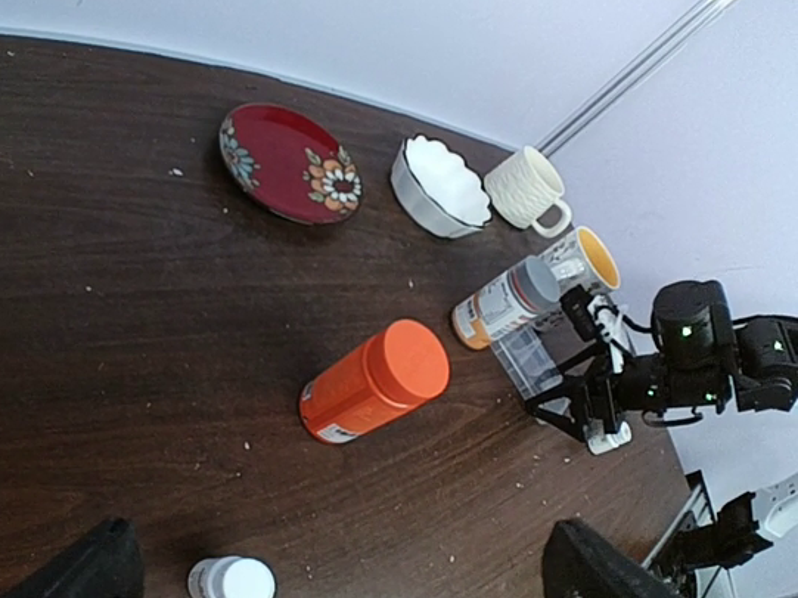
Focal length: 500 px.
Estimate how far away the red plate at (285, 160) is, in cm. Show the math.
Physical size ≈ 15.5 cm
Edges: (225, 121), (356, 209)
Apparent size = √((356 − 225)² + (209 − 121)²) = 158 px
Depth = focal length × physical size / apparent size = 500 × 15.5 / 158 = 49.1 cm
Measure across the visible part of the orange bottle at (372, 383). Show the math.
Physical size ≈ 5.2 cm
Edges: (351, 351), (396, 419)
Apparent size = √((396 − 351)² + (419 − 351)²) = 82 px
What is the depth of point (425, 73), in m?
0.676
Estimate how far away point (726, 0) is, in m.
0.608
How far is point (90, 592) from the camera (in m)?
0.072
